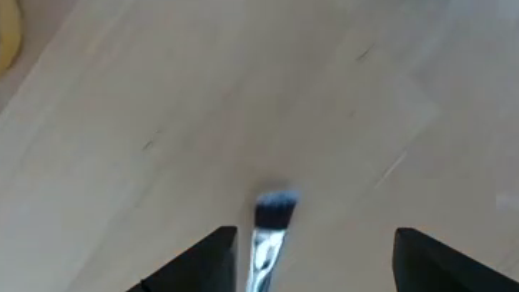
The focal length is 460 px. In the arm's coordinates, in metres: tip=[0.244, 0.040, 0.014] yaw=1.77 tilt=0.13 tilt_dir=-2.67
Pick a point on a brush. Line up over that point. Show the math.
Brush: pixel (275, 205)
Where the gripper would land: (309, 211)
Gap right in the image ≈ -0.010 m
Gap up in the image ≈ 0.002 m
Image right, in the arm's axes = (cos(yaw), sin(yaw)) = (cos(1.77), sin(1.77)) = (-0.198, 0.980)
Image up, in the arm's axes = (-sin(yaw), cos(yaw)) = (-0.980, -0.198)
Move = gap right × image right + gap up × image up = -0.010 × (-0.198, 0.980) + 0.002 × (-0.980, -0.198) = (0.000, -0.010) m
Goal = tip + move = (0.244, 0.040) + (0.000, -0.010) = (0.244, 0.030) m
Distance to move = √(0.000² + (-0.010)²) = 0.010 m
Lined up already (within 0.02 m)? 0.010 < 0.02, so yes
